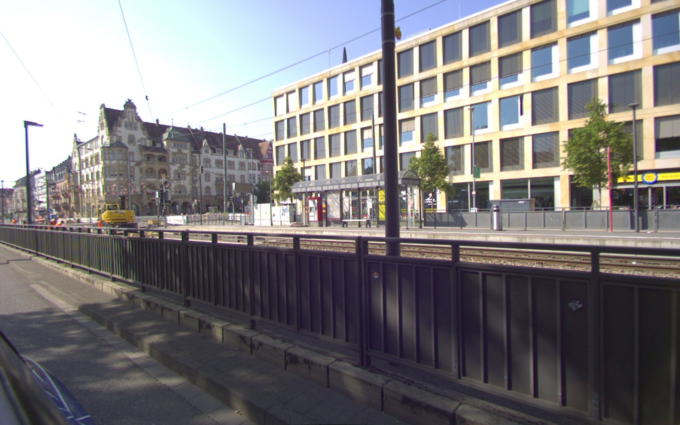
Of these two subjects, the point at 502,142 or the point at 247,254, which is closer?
the point at 247,254

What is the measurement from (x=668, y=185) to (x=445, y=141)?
17498mm

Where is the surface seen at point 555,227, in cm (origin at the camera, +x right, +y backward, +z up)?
(921, -1472, -65)

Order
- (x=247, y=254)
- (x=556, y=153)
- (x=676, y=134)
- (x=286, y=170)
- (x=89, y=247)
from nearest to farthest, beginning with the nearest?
(x=89, y=247) → (x=247, y=254) → (x=676, y=134) → (x=556, y=153) → (x=286, y=170)

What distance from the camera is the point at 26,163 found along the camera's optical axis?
12.7 m

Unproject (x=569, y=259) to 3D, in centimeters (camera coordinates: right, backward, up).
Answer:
(586, -882, -117)

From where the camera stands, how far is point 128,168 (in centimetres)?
7566

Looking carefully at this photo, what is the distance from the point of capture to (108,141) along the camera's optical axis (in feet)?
241

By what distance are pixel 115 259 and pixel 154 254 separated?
165 centimetres

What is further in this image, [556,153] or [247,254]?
[556,153]

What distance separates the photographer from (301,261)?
7.40 metres

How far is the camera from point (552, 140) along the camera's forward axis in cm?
3038

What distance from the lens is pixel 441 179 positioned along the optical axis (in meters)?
31.9

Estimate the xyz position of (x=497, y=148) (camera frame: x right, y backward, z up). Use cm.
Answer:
(1523, -3309, 574)

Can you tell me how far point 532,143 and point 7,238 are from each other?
1422 inches

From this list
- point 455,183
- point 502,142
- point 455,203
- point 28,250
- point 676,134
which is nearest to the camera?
point 28,250

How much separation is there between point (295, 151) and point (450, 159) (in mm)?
23962

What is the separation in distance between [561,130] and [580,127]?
128 centimetres

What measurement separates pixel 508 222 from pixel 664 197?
751 inches

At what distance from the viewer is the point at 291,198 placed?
43.2m

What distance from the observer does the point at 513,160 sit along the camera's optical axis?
107 feet

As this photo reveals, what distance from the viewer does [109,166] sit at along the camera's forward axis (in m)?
73.1
